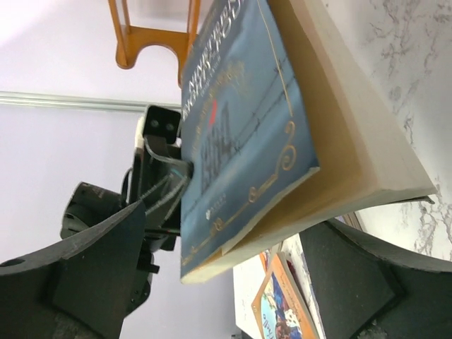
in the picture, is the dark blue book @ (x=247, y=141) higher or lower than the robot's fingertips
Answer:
higher
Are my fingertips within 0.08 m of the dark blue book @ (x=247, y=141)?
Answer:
yes
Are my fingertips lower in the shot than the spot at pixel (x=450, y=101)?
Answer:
yes
